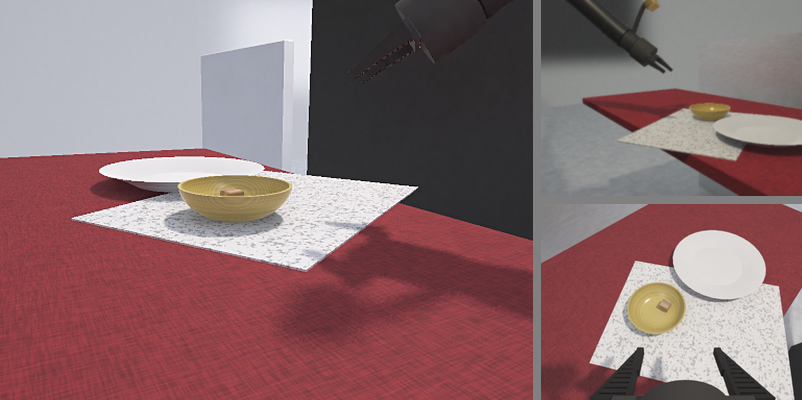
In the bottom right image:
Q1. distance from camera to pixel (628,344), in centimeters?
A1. 31.2

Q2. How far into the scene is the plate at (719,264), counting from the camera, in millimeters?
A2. 412

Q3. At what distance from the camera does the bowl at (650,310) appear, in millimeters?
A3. 345

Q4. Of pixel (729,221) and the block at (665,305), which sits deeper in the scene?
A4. pixel (729,221)

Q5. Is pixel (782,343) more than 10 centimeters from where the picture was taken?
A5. yes

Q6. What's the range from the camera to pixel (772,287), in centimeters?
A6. 38.4

